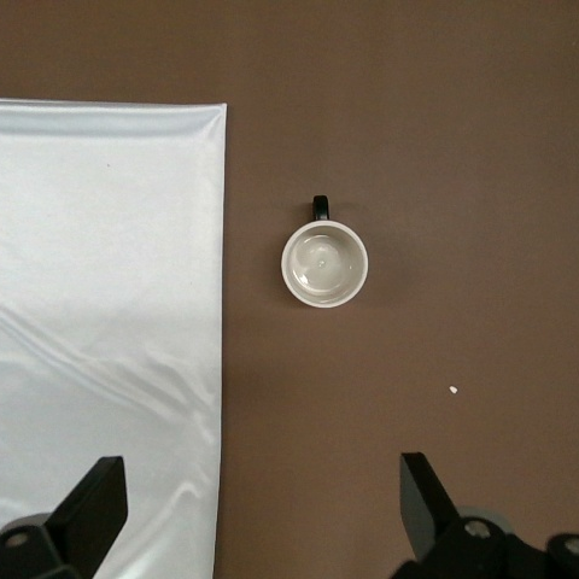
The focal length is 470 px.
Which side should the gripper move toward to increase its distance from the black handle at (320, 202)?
left

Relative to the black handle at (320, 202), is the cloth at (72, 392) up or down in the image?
down

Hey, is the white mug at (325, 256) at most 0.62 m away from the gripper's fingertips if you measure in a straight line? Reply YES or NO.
YES

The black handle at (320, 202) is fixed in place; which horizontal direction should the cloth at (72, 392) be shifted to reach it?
right

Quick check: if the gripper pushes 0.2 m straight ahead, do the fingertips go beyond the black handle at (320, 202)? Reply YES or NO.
NO

